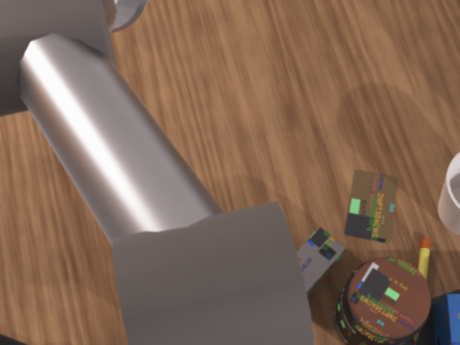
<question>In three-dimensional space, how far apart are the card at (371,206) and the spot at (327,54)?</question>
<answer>8.5 inches</answer>
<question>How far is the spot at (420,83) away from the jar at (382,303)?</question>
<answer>13.6 inches</answer>
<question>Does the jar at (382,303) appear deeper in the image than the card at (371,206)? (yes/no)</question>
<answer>no</answer>
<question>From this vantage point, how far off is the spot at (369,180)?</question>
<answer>36.5 inches</answer>
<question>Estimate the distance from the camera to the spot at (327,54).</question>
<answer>39.1 inches</answer>
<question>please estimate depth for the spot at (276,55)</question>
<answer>39.1 inches</answer>
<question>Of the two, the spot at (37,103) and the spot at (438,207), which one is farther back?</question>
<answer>the spot at (438,207)</answer>
